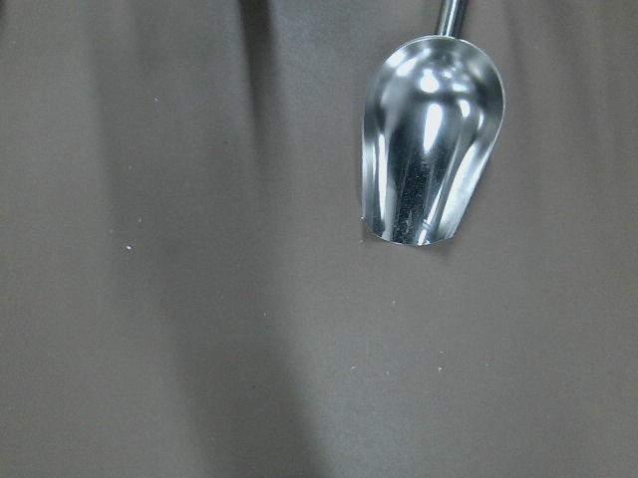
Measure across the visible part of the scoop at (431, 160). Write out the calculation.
Physical span ≈ 15.4 cm
Edges: (428, 244), (437, 27)
Apparent span = √((437 − 428)² + (244 − 27)²) = 217 px
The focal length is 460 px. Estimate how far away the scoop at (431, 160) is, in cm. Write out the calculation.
Depth = focal length × physical span / apparent span = 460 × 15.4 / 217 = 32.6 cm
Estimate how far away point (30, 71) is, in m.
0.363
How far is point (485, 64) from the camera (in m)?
0.315
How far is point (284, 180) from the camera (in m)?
0.359
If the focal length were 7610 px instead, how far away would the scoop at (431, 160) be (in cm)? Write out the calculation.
Depth = focal length × physical span / apparent span = 7610 × 15.4 / 217 = 540.1 cm
